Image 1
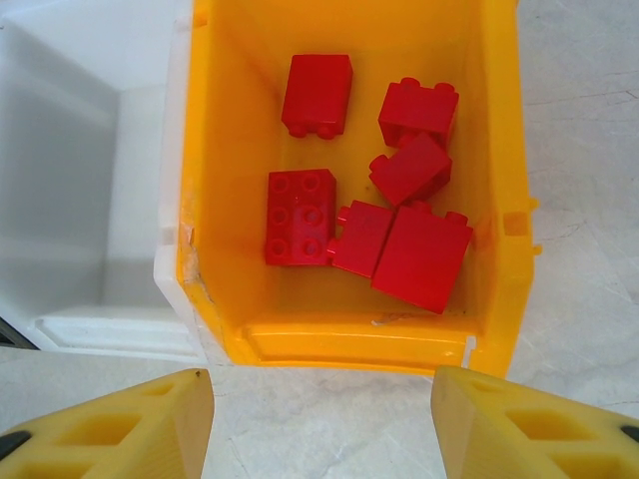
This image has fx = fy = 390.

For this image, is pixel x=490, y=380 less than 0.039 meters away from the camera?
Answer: no
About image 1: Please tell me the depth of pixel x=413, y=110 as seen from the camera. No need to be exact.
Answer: Roughly 0.18 meters.
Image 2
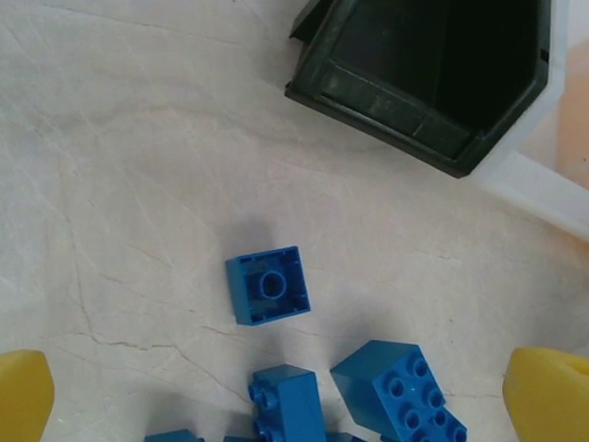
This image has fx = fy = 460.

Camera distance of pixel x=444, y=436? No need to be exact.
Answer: The camera is 0.24 meters from pixel x=444, y=436.
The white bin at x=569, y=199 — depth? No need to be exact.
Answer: That's 0.29 meters.
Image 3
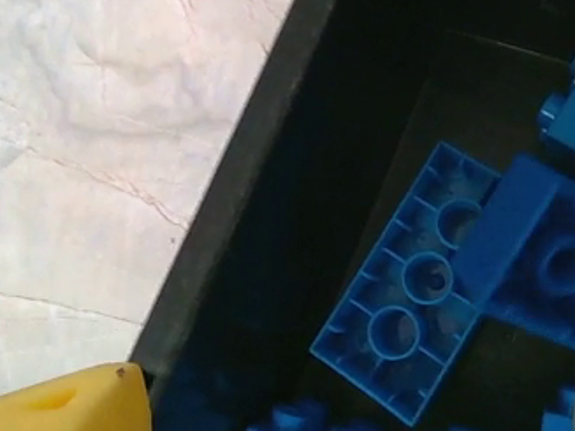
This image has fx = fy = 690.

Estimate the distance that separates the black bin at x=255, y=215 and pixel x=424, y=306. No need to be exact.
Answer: Around 0.06 meters, point to point.
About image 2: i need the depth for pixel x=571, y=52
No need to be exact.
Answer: Around 0.37 meters.
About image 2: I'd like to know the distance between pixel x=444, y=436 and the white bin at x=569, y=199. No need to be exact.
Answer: approx 0.16 meters
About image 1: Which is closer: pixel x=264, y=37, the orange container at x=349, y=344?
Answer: It looks like the orange container at x=349, y=344 is nearer.
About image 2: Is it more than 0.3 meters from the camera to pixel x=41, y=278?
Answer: no
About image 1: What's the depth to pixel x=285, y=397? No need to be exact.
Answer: Its depth is about 0.21 meters.
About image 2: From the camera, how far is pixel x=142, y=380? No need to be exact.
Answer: The camera is 0.20 meters from pixel x=142, y=380.
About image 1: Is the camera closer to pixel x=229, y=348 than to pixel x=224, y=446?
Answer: yes
